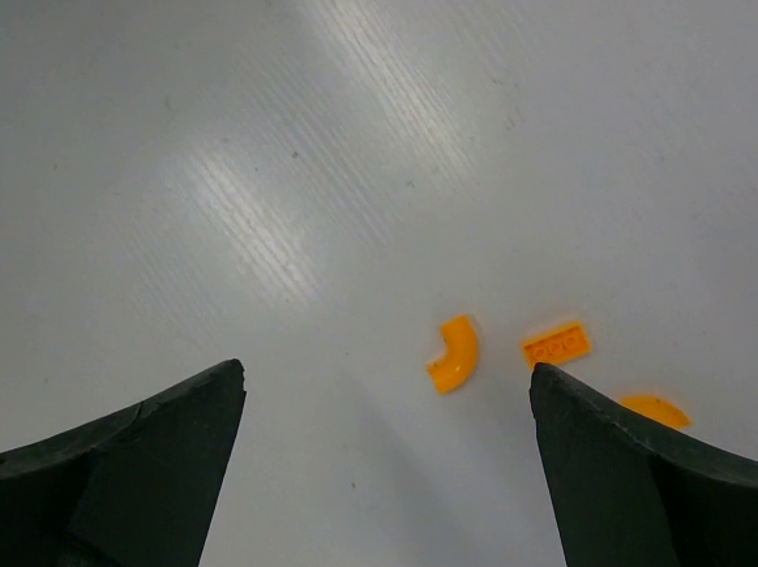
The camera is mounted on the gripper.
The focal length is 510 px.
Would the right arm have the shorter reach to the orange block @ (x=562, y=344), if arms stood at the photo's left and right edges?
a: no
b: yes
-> b
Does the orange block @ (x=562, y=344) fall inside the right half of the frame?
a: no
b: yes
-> b
